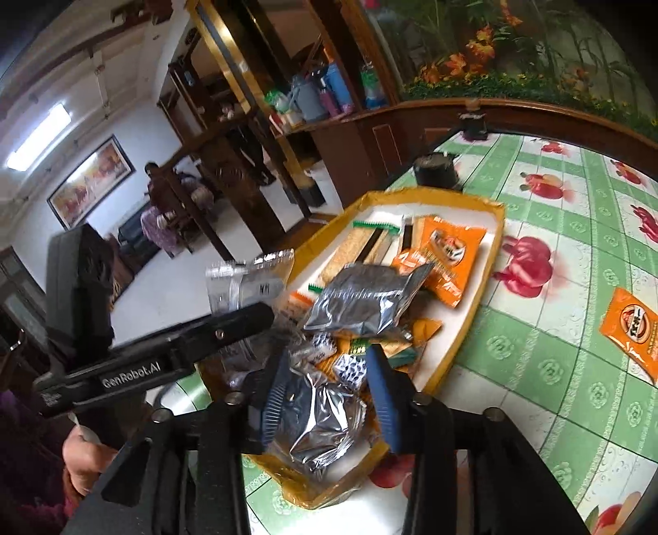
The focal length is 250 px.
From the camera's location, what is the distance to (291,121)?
1.560m

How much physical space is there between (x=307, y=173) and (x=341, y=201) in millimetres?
431

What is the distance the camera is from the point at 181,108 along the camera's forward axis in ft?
10.236

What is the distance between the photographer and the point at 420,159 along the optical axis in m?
0.300

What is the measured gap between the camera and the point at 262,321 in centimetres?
15.5

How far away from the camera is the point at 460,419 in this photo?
6.5 cm

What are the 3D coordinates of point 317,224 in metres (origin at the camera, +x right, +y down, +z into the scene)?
(-0.029, -0.229, 0.951)

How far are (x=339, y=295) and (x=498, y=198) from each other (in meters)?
0.264

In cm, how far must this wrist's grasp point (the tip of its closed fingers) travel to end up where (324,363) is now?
4.9

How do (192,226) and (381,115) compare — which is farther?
(192,226)

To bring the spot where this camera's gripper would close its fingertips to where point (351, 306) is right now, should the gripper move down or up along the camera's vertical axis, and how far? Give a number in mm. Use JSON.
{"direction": "up", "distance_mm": 21}

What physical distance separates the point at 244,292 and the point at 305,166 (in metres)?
2.056

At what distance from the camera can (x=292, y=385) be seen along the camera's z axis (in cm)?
16.2

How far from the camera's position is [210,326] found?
0.422 feet

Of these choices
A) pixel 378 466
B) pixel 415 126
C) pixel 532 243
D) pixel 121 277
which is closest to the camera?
pixel 378 466

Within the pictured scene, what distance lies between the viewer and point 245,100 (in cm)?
168.1

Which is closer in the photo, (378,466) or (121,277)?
(378,466)

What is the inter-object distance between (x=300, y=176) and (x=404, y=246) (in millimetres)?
2061

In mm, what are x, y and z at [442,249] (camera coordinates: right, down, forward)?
(103, -31, 204)

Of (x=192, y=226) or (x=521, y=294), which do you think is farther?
(x=192, y=226)

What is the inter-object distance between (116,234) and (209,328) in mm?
4843

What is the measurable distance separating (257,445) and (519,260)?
0.260m

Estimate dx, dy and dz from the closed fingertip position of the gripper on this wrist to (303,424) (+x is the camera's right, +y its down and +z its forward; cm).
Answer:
(-1.5, 5.3, 1.4)

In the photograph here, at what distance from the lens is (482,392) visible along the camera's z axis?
0.140 metres

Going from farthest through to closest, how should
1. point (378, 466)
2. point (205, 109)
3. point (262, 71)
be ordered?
point (205, 109)
point (262, 71)
point (378, 466)

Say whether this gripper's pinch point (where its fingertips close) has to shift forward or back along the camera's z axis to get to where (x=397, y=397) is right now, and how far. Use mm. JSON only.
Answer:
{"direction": "back", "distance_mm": 51}

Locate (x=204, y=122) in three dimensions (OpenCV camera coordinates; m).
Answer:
(-1.663, -2.235, 2.664)
